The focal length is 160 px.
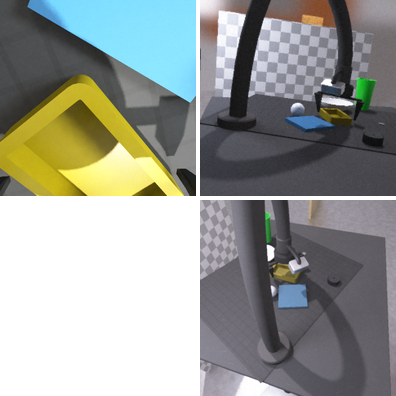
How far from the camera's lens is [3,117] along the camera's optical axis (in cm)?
9.6

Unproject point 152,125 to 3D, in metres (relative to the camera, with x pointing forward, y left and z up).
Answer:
(0.105, -0.035, -0.017)

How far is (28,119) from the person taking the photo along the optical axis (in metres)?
0.077

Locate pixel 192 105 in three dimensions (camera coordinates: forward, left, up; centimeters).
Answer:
(10.3, -5.9, -0.4)

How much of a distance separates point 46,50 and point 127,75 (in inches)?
1.81

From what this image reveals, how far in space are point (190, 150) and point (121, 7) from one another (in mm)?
103

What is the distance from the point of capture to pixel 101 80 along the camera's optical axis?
93mm

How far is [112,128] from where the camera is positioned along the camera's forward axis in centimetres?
8.2

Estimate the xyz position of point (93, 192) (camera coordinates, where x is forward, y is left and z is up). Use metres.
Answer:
(0.118, 0.004, -0.068)

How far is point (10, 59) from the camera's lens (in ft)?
0.280

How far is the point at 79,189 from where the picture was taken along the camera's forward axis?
116 millimetres

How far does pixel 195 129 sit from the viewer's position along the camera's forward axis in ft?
0.357

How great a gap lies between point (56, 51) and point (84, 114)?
0.126 ft

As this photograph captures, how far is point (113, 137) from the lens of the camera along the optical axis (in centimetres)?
10.3

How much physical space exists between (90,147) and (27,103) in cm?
4.7

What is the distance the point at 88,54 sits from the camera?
0.088 m

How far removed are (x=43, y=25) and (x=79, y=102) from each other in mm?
44
